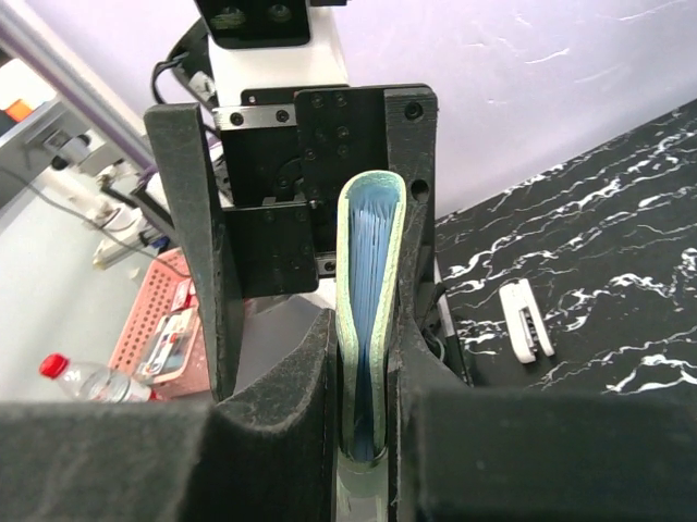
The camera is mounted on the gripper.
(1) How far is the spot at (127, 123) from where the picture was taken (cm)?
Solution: 68.8
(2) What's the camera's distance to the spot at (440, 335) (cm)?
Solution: 60.0
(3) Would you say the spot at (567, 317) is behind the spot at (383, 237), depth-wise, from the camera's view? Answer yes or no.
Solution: Yes.
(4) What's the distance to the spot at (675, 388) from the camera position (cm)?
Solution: 40.7
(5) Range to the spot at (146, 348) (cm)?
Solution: 89.4
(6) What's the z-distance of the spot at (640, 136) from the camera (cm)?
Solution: 63.5
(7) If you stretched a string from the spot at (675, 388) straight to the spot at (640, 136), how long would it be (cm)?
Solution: 39.2
